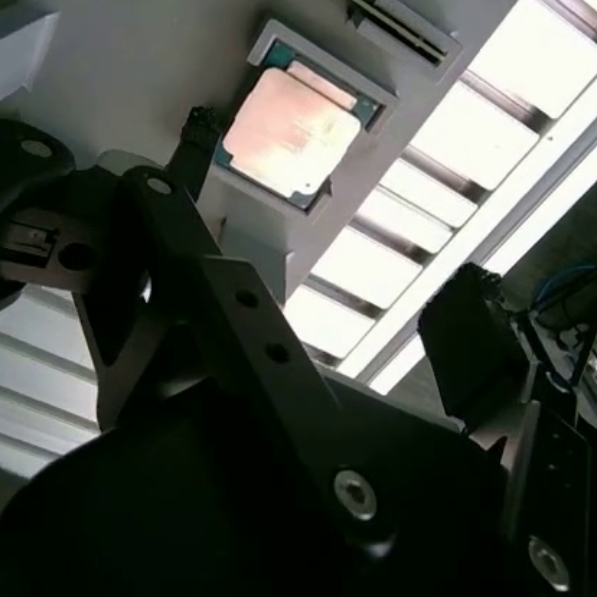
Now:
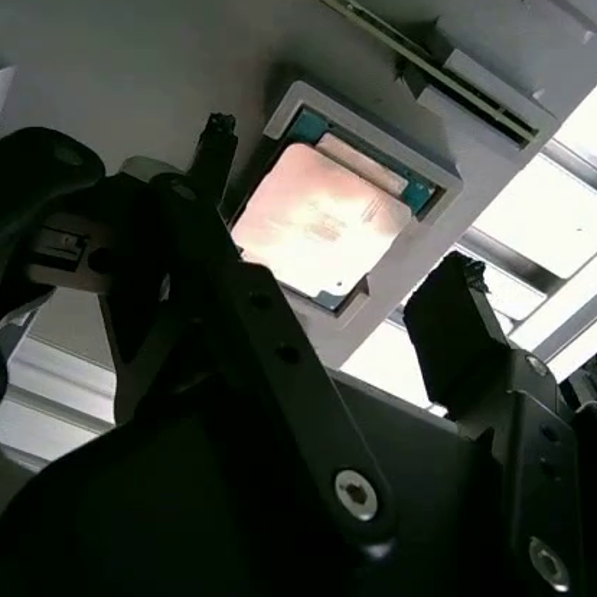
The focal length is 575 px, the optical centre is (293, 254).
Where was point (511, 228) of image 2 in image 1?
[444, 148]
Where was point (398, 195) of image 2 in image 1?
[350, 110]
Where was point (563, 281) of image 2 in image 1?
[489, 193]
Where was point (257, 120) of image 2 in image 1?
[241, 54]
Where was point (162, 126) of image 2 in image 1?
[170, 59]
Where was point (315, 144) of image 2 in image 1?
[285, 69]
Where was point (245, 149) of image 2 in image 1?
[233, 74]
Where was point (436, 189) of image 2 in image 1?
[379, 106]
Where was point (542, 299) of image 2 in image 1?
[474, 208]
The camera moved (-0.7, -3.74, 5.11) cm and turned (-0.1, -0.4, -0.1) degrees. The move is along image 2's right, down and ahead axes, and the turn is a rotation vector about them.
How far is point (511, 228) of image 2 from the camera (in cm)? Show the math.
Match in image 1: (444, 148)
Lens distortion: small
Corrected for the turn = (444, 148) rotated by (0.1, 0.4, 0.1) degrees = (449, 147)
Parallax in y = 147 - 228 = -81 px
Pixels from centre = 147 - 254 = -107 px
Depth = (focal length * move down - pixels from centre * move ahead) / parallax = (575 * (-3.74) - (-107) * 5.11) / (-81) = (-2150.5 - (-546.77)) / (-81) = -1603.73 / (-81) = 19.8 cm
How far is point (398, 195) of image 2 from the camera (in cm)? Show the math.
Match in image 1: (350, 110)
Lens distortion: small
Corrected for the turn = (350, 110) rotated by (0.1, 0.4, 0.1) degrees = (354, 109)
Parallax in y = 109 - 195 = -86 px
Pixels from centre = 109 - 254 = -145 px
Depth = (focal length * move down - pixels from centre * move ahead) / parallax = (575 * (-3.74) - (-145) * 5.11) / (-86) = (-2150.5 - (-740.95)) / (-86) = -1409.55 / (-86) = 16.4 cm
